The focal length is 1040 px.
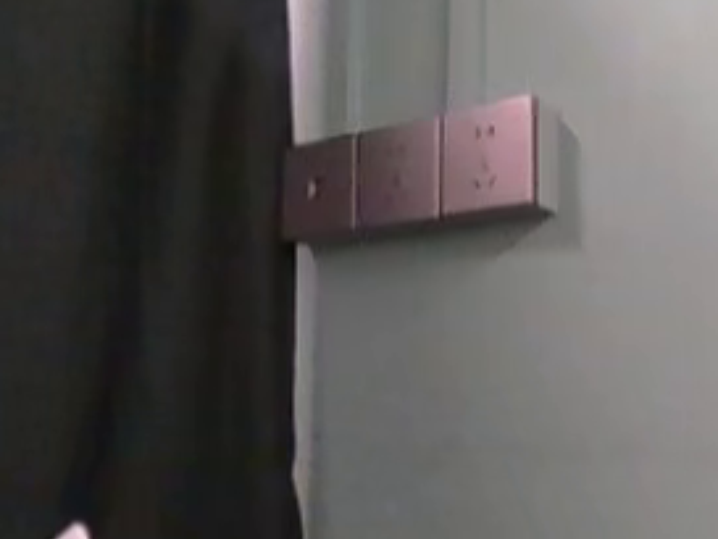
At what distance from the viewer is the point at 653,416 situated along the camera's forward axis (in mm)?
726

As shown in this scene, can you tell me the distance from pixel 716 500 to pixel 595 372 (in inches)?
5.18

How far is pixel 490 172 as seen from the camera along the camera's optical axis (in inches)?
31.40

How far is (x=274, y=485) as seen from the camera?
35.06 inches

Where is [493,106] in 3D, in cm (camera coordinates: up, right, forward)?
(12.6, 10.5, 80.2)

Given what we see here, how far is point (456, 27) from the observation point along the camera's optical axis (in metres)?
0.884

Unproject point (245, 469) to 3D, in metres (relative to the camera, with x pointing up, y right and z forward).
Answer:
(-0.169, -0.093, 0.885)

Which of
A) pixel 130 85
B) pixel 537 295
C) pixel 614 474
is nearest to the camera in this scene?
pixel 614 474

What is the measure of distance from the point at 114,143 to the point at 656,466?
0.500 meters

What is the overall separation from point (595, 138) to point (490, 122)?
0.082m

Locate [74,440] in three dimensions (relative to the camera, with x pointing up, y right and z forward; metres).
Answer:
(-0.135, -0.219, 0.835)

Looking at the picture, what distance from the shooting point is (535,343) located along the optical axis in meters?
0.796

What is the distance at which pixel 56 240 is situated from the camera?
0.844 m

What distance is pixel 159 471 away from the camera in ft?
2.826

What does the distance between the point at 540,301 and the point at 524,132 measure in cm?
13.0

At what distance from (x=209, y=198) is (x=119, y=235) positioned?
0.272 feet

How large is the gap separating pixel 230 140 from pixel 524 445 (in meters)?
0.367

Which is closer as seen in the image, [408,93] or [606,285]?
[606,285]

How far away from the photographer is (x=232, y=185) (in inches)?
36.14

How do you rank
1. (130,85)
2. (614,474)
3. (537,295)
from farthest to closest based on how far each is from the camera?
(130,85), (537,295), (614,474)

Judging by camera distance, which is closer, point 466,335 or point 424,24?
point 466,335

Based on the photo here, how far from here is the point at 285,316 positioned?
92.6 cm
